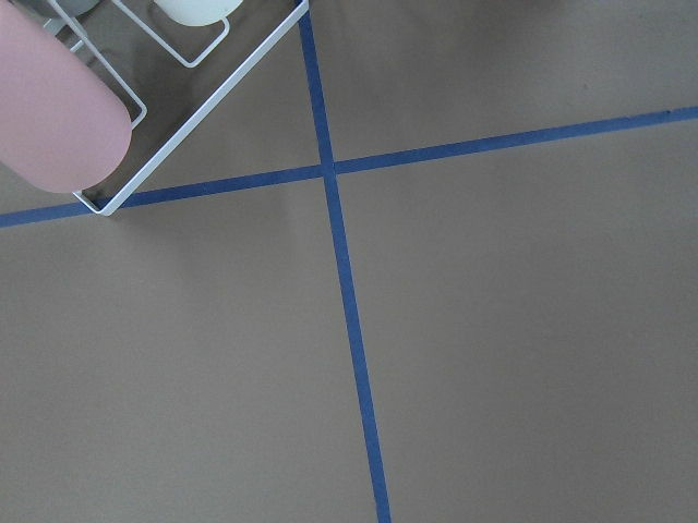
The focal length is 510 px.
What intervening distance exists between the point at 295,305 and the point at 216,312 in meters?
0.059

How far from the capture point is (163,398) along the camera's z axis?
0.378 meters

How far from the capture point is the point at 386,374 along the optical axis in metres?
0.381

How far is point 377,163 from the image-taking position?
1.264 ft

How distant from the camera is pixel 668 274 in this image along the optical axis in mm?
385

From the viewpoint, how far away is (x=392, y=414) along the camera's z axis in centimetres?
38.0

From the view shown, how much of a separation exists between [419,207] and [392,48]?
124 mm

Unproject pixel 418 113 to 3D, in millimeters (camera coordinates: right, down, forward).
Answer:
(52, -115, 387)

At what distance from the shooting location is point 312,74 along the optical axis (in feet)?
1.266

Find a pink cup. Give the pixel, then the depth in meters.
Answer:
(52, 113), 0.272 meters

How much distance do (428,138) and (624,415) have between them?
0.843 feet

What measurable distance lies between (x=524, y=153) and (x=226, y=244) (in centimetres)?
23.6

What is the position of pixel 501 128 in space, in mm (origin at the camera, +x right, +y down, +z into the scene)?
(116, -104, 387)

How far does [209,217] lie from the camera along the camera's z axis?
1.254ft

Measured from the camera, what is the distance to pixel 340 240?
0.383 metres
